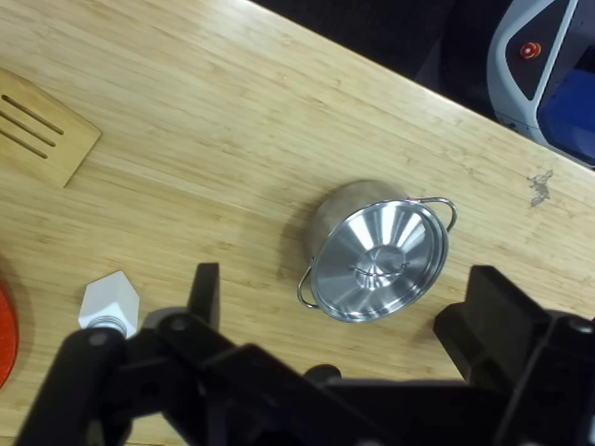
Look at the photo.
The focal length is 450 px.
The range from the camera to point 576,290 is 56.9 cm.
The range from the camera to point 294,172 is 39.6 cm.
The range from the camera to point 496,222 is 48.4 cm.
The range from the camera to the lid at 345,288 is 39.4 cm.
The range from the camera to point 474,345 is 46.7 cm.
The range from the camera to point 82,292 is 39.6 cm.
